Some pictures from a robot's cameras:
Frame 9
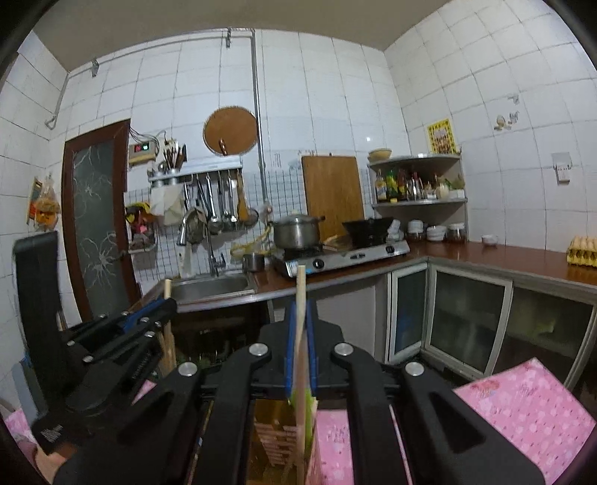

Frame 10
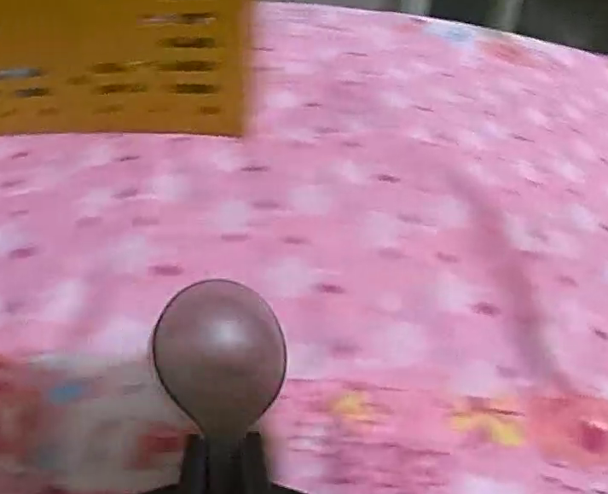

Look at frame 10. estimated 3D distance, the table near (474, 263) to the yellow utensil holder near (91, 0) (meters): 0.172
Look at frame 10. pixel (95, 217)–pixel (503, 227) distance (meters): 0.152
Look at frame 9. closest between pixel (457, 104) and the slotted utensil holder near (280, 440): slotted utensil holder near (280, 440)
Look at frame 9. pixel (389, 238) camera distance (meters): 1.345
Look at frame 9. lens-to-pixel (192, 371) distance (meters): 0.065
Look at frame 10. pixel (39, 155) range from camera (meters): 0.205
